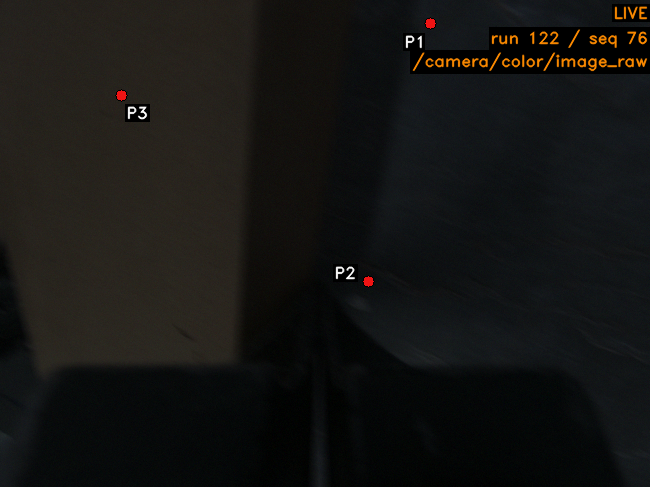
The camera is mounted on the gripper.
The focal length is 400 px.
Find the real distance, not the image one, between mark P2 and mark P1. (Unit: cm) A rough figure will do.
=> 8 centimeters
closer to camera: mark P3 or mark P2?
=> mark P3
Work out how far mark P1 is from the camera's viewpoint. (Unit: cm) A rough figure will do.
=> 11 centimeters
